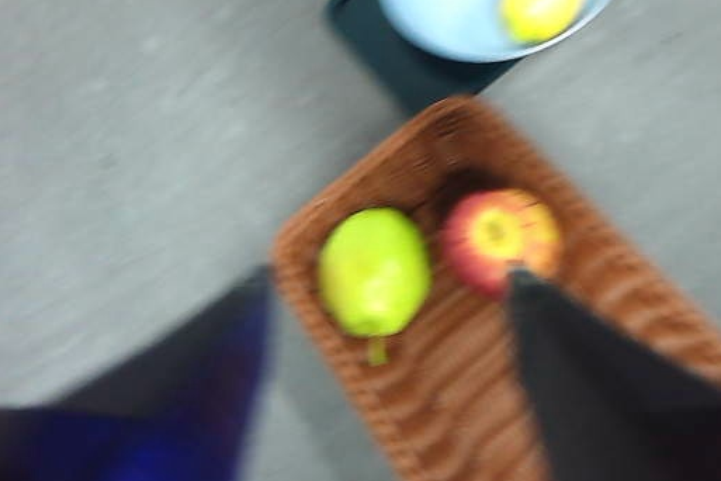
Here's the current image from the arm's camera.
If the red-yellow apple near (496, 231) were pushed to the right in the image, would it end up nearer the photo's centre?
no
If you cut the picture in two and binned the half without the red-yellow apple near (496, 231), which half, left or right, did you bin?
left
